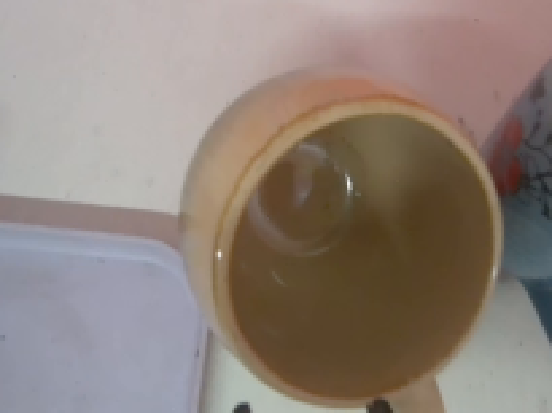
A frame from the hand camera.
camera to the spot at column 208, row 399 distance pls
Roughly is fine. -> Around 20 centimetres.
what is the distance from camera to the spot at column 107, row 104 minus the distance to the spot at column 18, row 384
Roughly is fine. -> Around 3 centimetres.
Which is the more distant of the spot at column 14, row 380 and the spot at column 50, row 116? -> The spot at column 50, row 116.
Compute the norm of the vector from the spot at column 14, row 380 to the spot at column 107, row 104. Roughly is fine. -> Around 12 centimetres.
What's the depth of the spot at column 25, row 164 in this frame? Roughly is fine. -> Around 22 centimetres.
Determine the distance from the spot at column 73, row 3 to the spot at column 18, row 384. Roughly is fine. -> Around 18 centimetres.
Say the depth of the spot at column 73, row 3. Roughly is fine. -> Around 24 centimetres.
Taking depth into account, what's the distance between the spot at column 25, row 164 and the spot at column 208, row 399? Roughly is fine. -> Around 14 centimetres.
